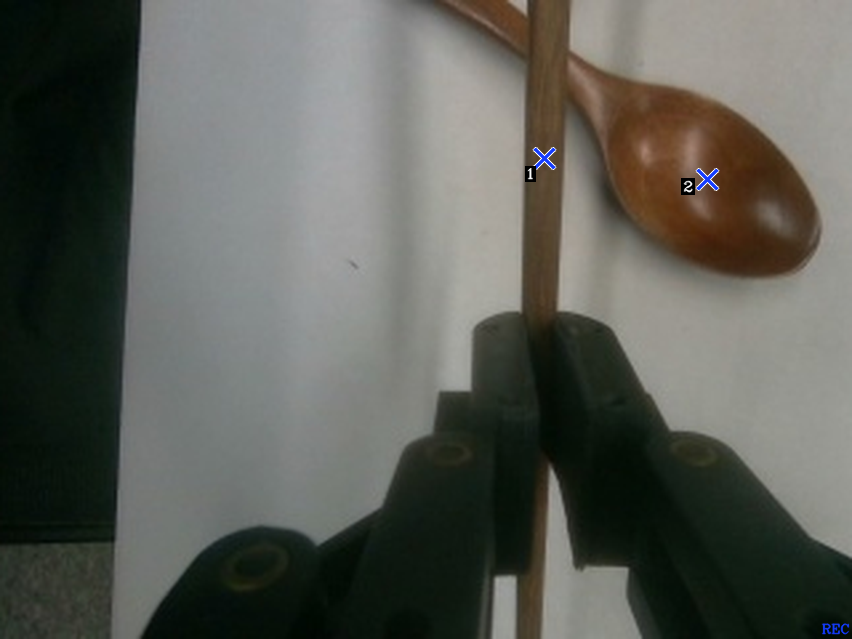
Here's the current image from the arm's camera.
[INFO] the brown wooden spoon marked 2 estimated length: 2.7 in
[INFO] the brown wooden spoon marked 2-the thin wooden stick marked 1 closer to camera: the thin wooden stick
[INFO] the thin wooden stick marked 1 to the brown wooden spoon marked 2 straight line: 3.4 in
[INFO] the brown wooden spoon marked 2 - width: 1.5 in
